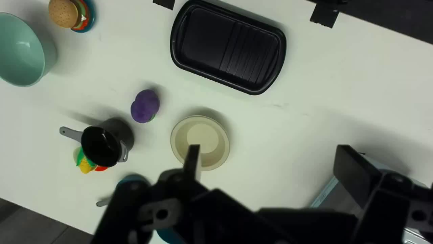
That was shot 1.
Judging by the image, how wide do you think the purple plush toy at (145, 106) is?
Roughly 61 millimetres.
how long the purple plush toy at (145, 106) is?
Roughly 90 millimetres.
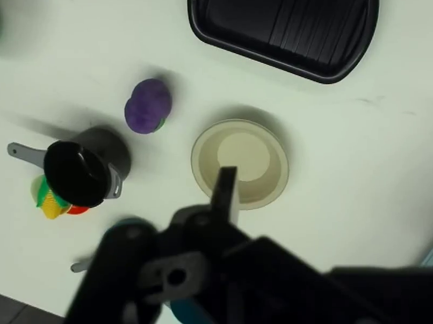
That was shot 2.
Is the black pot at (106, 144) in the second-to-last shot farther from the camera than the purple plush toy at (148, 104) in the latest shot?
Yep.
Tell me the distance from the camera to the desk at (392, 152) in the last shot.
Roughly 612 millimetres.
